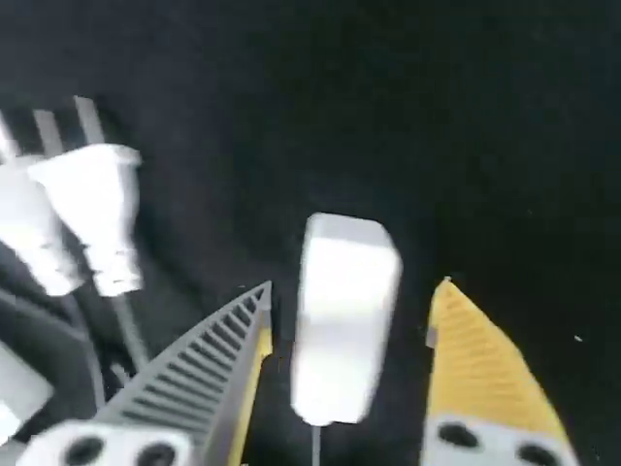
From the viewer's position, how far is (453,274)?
128 mm

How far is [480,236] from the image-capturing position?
125 mm

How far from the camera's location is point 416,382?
13.8cm

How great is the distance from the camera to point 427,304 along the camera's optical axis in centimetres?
13.1

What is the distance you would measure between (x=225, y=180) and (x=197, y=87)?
0.026 m

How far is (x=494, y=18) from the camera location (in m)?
0.111

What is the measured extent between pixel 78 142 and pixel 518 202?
12.3cm

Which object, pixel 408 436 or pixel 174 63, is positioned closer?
pixel 174 63

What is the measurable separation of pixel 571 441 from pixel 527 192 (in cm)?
8.3

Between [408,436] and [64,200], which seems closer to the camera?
[64,200]

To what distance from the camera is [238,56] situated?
0.117m

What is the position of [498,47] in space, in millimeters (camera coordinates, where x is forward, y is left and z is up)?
(113, -50, 46)

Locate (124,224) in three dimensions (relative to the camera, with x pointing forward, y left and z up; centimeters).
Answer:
(12.3, 4.9, 0.1)

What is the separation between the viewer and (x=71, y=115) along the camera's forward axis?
4.80 inches

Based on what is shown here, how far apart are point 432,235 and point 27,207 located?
0.111 m

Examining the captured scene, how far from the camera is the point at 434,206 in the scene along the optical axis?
124mm
